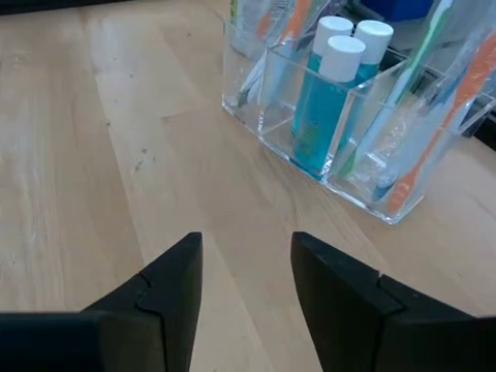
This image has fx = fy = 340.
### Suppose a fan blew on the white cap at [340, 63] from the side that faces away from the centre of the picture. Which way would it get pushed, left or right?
Left.

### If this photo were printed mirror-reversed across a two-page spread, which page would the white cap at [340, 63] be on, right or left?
Left.

